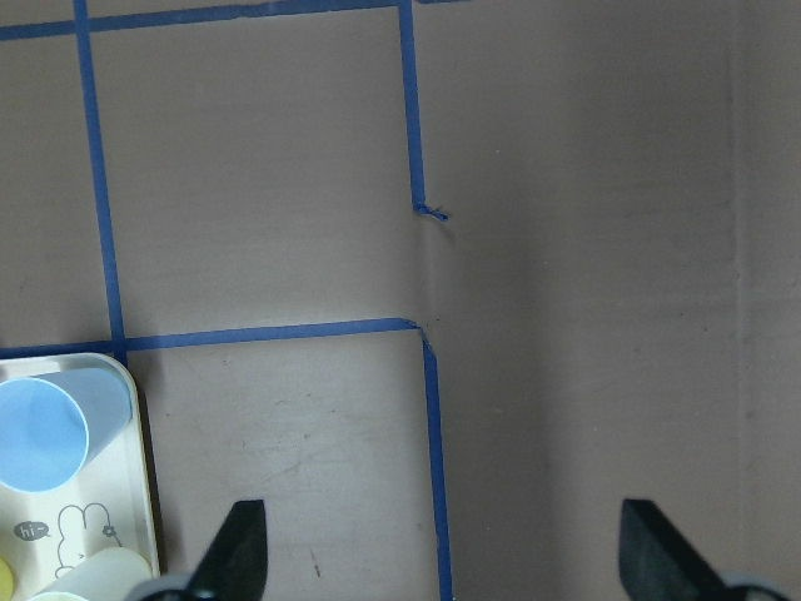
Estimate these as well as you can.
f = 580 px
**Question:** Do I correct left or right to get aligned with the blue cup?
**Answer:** Left

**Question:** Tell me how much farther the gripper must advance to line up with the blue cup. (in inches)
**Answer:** About 11.0 inches

